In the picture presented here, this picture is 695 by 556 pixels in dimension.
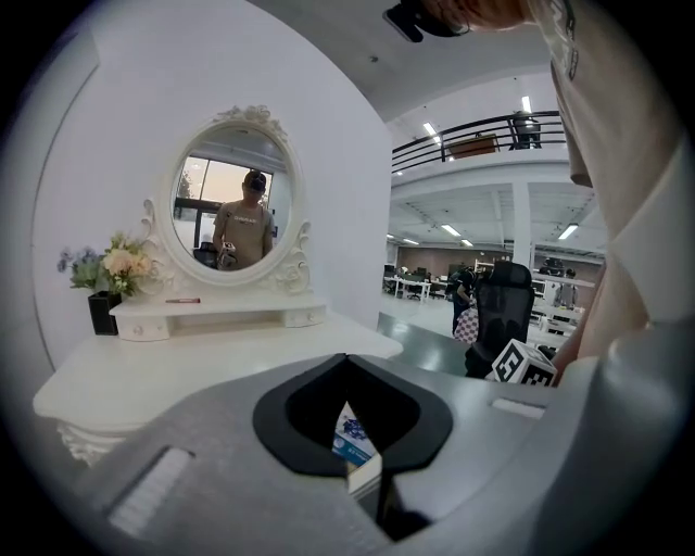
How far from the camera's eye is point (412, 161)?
3.07m

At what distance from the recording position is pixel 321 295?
0.81 m

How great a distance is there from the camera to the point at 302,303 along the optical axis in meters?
0.62

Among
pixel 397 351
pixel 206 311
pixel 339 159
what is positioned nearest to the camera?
pixel 206 311

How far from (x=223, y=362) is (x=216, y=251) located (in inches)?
15.67

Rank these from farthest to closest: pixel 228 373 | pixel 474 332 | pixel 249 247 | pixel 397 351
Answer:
pixel 474 332
pixel 249 247
pixel 397 351
pixel 228 373

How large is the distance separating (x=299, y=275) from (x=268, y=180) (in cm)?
43.2

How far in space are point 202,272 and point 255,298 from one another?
21.9 cm

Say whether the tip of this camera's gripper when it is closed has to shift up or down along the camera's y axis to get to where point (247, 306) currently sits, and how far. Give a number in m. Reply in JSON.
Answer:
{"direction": "down", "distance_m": 0.055}

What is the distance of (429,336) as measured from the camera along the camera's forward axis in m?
2.57

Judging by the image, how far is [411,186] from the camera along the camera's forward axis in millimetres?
3006

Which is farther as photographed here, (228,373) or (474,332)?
(474,332)

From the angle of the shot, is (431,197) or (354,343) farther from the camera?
(431,197)

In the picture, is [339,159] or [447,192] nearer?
[339,159]

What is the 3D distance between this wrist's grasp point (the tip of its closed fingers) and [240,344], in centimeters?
47.5

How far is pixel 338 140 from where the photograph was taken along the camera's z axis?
75.3 centimetres

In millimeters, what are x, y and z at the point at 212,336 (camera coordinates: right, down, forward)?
(-431, 200, 421)

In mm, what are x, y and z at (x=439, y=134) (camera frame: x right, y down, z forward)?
(1890, -2855, 2452)

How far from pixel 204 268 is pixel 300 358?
1.499 ft

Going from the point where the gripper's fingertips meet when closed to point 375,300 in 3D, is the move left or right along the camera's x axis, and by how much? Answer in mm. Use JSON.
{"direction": "right", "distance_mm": 192}

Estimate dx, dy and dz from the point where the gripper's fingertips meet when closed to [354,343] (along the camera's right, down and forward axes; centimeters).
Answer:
(2.0, 18.5, 42.2)

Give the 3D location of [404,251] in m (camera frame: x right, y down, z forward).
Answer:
(2.110, -0.824, 5.725)

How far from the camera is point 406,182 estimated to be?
3.04m

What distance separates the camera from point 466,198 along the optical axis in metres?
2.60

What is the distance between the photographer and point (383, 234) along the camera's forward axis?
109.6 cm

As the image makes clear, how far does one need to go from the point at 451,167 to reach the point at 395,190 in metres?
1.28

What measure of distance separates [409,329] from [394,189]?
2948mm
